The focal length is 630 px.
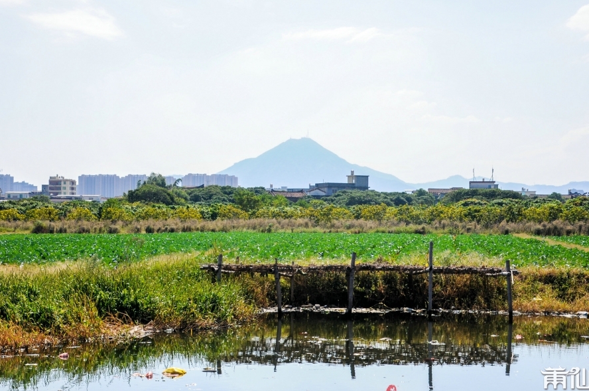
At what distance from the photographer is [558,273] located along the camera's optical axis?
22783 millimetres

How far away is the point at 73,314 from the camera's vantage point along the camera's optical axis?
16522mm

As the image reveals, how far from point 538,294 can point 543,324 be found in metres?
2.63

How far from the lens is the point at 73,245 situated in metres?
36.6

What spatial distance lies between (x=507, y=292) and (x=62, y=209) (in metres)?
63.2

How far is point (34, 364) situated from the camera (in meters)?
14.4

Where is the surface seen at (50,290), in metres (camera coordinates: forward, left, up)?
(17.00, 6.57, -2.55)

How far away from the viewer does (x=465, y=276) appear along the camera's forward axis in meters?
22.3

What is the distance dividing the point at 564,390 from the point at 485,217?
148 ft

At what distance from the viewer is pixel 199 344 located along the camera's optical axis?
16.8m

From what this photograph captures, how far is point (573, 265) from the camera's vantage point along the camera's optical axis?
24.8 m

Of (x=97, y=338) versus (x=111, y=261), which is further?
(x=111, y=261)

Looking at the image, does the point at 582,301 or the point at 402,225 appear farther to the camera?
the point at 402,225

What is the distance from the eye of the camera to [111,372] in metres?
14.0

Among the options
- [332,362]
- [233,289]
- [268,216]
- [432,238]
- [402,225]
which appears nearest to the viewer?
[332,362]

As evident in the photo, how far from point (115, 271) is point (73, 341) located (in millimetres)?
2992

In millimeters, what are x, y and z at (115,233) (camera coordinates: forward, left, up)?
(51085, 14443, -3057)

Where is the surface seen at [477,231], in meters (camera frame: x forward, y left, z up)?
(50.18, -14.65, -2.86)

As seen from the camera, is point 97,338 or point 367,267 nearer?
point 97,338

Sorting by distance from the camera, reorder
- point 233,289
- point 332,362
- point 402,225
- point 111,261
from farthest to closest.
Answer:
point 402,225 > point 111,261 > point 233,289 > point 332,362

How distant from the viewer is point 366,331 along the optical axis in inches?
744

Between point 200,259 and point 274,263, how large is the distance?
10.8 ft

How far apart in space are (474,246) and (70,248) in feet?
73.6
